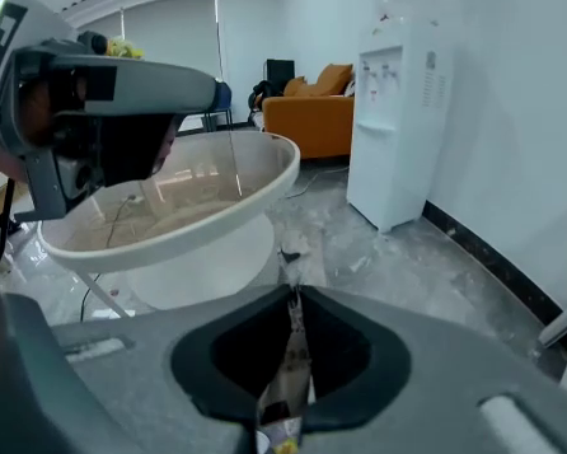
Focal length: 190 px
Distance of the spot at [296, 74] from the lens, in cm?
It's about 219.3 cm away.
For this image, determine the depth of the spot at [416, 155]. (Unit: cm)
I'd say 61.1 cm.
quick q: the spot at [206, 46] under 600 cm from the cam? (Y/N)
Y
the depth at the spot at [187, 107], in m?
Close to 0.091 m.
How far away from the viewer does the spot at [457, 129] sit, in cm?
Roughly 54.0 cm.
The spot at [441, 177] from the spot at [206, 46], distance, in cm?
~394.5 cm
